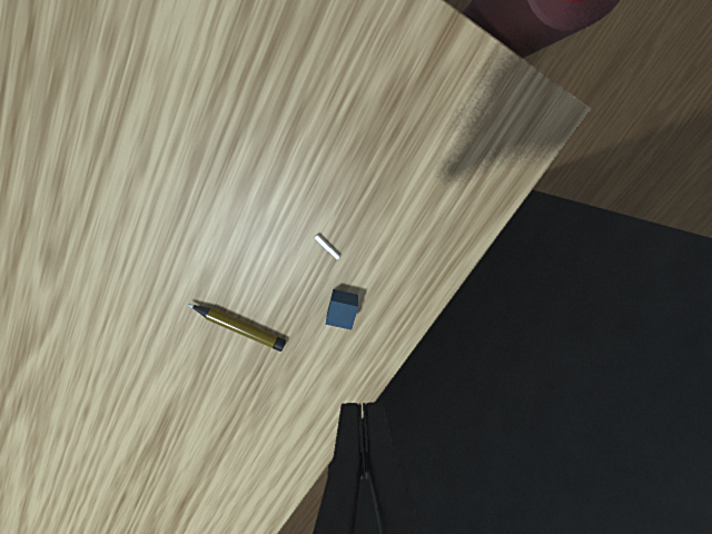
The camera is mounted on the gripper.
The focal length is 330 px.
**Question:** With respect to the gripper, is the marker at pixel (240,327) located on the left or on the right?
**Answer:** My answer: left.

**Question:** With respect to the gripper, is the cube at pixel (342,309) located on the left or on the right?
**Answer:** My answer: left.

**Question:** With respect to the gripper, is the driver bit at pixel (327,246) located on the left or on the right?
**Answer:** My answer: left.

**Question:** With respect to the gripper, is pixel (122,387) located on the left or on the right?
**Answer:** My answer: left.

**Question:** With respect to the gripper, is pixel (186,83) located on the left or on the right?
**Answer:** My answer: left.

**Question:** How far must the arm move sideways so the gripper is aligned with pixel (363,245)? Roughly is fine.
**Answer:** About 10 millimetres to the right.

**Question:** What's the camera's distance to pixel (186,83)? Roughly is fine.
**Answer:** About 300 millimetres from the camera.

